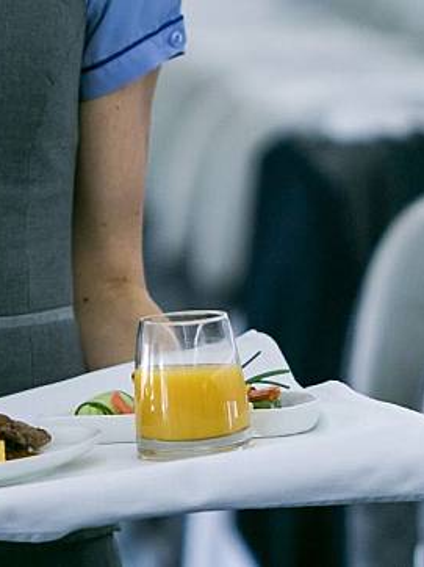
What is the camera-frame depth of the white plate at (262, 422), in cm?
263.8
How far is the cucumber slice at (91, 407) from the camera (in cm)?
273.7
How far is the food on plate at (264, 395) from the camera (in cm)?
268.3
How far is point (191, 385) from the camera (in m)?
2.654
